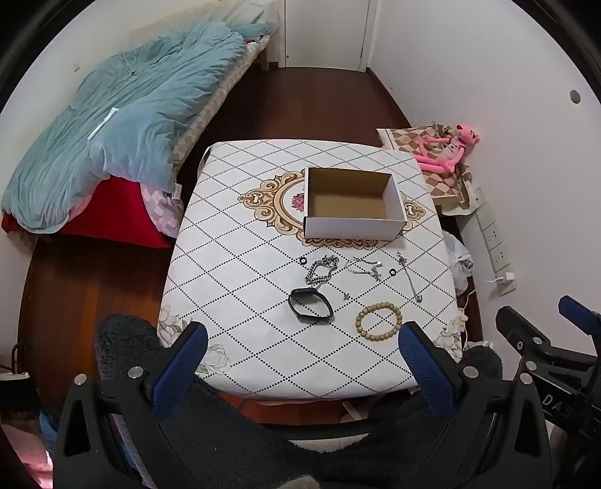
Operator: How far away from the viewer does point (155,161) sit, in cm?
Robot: The camera is 44.8 centimeters from point (155,161).
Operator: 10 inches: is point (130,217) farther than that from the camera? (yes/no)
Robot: Yes
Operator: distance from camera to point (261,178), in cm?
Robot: Close to 50.2 centimeters.
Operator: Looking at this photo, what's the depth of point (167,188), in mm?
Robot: Point (167,188) sits about 518 millimeters away.
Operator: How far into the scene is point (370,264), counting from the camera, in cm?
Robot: 41.5 centimeters or so.
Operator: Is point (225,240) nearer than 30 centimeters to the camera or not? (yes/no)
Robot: No
